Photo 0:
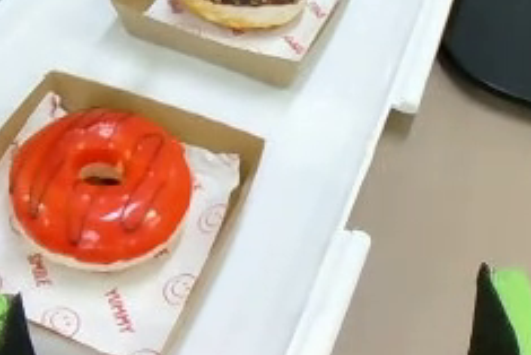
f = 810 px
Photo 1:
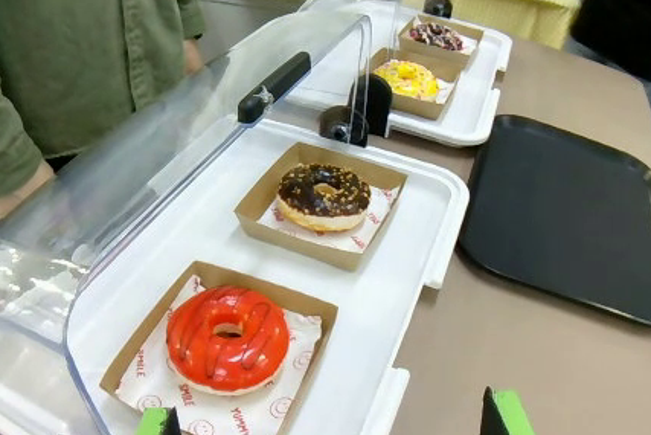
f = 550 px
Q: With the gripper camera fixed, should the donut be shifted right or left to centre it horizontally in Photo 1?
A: Right.
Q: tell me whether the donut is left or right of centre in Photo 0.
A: Left.
